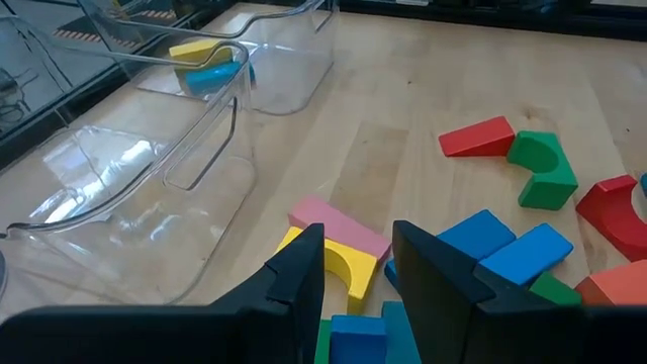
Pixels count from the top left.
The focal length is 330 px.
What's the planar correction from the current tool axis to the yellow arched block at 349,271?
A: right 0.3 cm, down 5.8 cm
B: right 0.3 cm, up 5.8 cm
A: right 0.3 cm, down 5.8 cm
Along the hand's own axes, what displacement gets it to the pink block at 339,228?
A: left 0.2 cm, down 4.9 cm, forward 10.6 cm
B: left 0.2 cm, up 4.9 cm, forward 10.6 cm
A: left 0.2 cm, down 4.9 cm, forward 10.6 cm
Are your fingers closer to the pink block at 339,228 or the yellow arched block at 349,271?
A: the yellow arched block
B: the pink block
A: the yellow arched block
